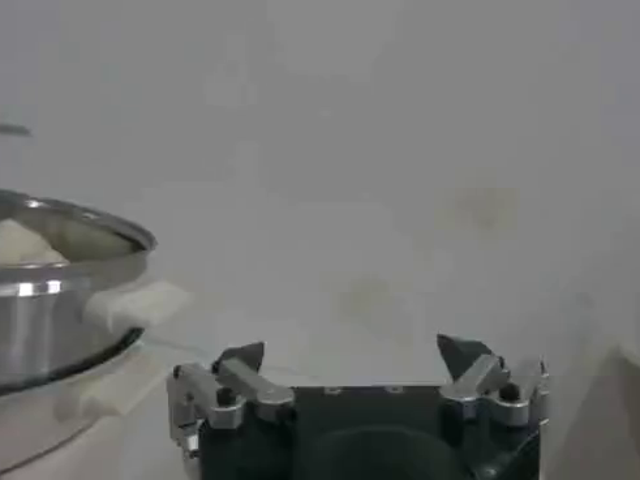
Input: Under 500 millimeters from the camera, point 610,351? Write 1 for yes and 0 for no.
Output: 0
Input: depth from camera for point 460,205
Measure in millimetres.
Output: 642 millimeters
Input: How far into the scene is point 13,93, counting from the camera (millimetres)?
Output: 631 millimeters
Input: Distance of point 29,435 from the lens (millimetres)?
Output: 260 millimeters
Input: Which has the larger distance to the camera, point 61,378 or point 566,451?
Output: Point 566,451
